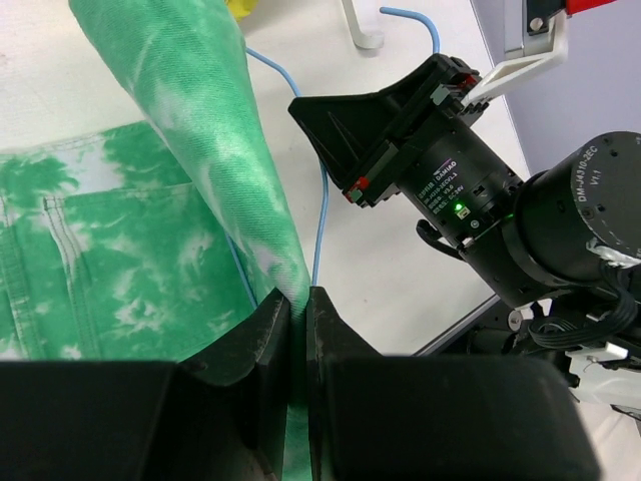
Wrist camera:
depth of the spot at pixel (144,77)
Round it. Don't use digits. thirteen centimetres
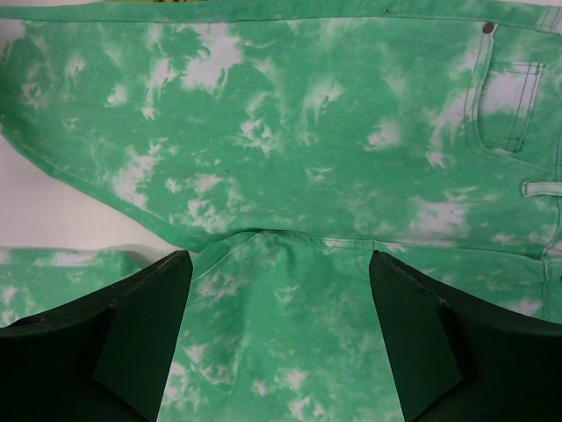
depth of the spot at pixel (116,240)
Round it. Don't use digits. thirty-six centimetres
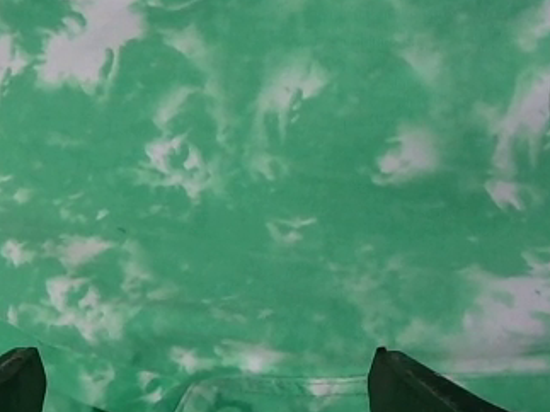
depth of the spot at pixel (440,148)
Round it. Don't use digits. thirty-one centimetres
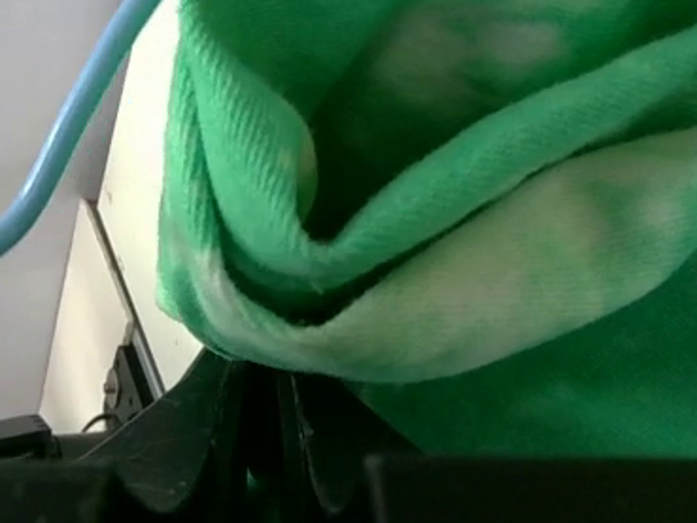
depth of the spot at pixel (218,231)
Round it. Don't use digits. ten centimetres
